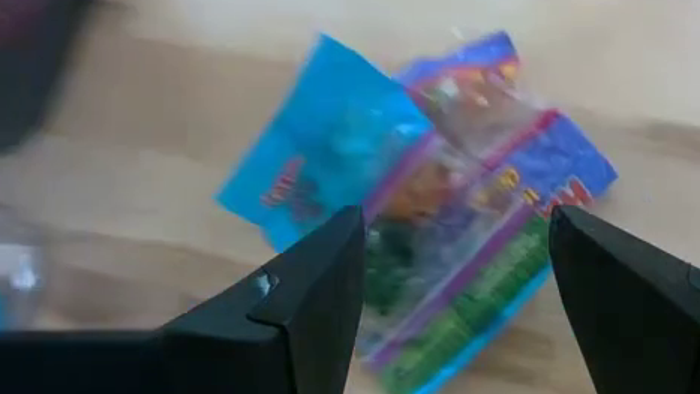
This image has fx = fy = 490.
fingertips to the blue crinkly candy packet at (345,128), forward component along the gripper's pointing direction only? 4.6 centimeters or so.
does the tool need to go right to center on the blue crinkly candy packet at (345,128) no
